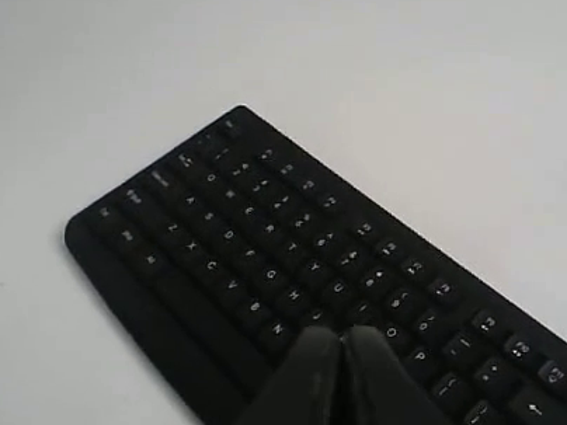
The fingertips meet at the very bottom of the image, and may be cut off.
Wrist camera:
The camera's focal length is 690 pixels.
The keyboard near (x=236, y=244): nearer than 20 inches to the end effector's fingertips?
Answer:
Yes
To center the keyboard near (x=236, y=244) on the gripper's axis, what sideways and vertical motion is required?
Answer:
2.0 inches to the left and 2.9 inches down
